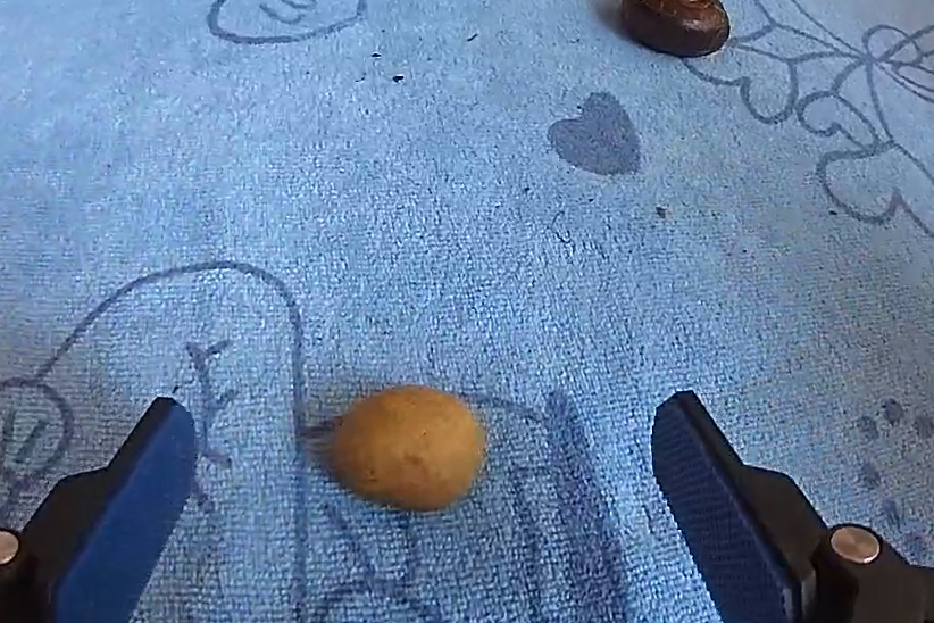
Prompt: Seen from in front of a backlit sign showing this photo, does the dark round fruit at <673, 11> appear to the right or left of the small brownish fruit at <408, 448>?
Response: right

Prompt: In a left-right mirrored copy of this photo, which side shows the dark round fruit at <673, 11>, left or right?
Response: left

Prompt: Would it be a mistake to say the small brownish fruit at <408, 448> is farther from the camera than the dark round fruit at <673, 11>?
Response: yes

